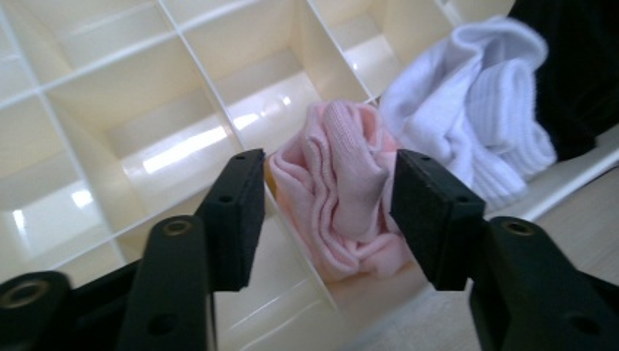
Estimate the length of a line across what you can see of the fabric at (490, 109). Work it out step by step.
Physical span: about 6.3 cm
Endpoints: (430, 49), (546, 166)
Span in pixels = sqrt((546 - 430)^2 + (166 - 49)^2) = 165 px
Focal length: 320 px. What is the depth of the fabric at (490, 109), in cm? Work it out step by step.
Depth = focal length * physical span / span in pixels = 320 * 6.3 / 165 = 12.2 cm
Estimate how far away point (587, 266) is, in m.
0.186
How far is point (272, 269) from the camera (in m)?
0.163
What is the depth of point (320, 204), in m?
0.118
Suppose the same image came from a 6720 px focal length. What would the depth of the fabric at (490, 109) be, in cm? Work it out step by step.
Depth = focal length * physical span / span in pixels = 6720 * 6.3 / 165 = 256.6 cm
